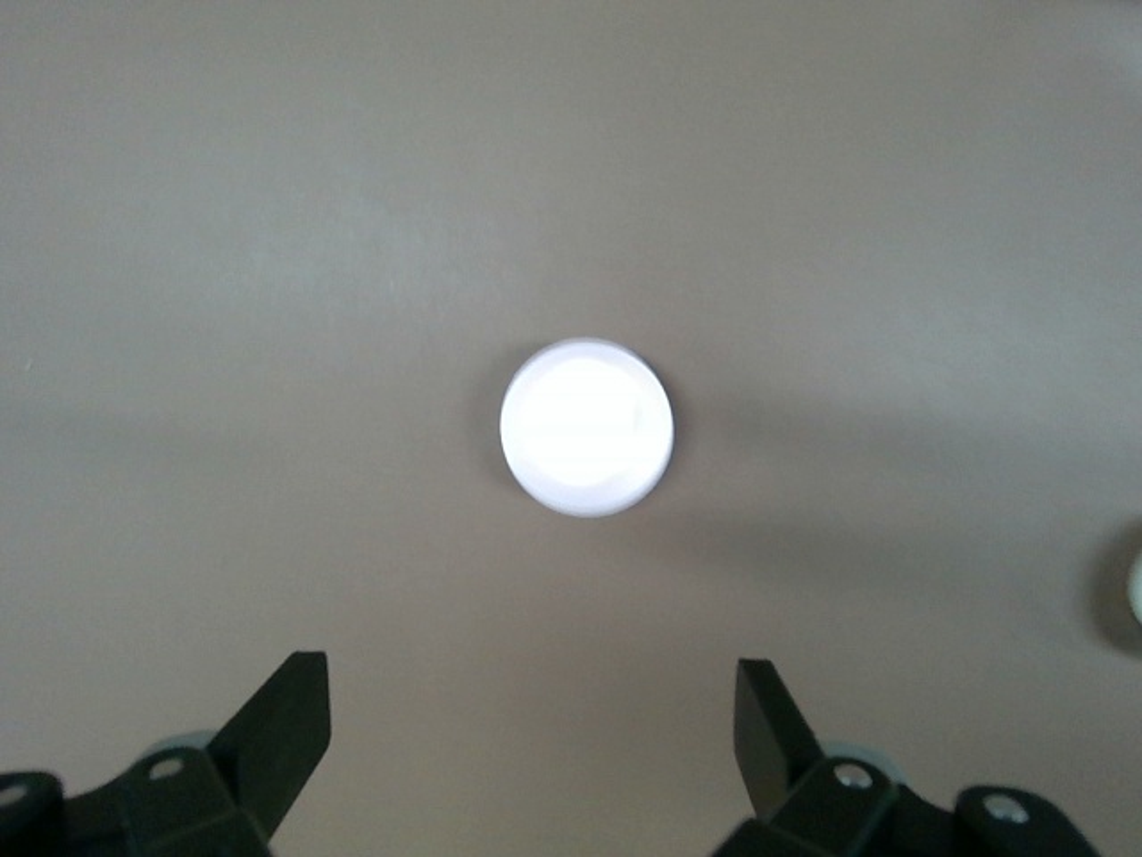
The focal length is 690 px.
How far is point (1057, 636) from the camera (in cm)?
54.7
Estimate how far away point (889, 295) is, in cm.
51.2
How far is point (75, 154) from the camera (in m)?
0.499
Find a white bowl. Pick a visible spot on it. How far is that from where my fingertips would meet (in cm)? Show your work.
Where the fingertips would meet: pixel (533, 697), depth ≈ 16.4 cm
White bowl: pixel (586, 429), depth ≈ 51.2 cm
Ahead = object depth − fingertip depth = 51.2 − 16.4 = 34.8 cm
Right of the fingertips ≈ 1.7 cm
Down from the fingertips ≈ -6.7 cm
Straight-line distance = √(ahead² + right² + down²) = √(34.8² + 1.7² + (-6.7)²) = 35.5 cm
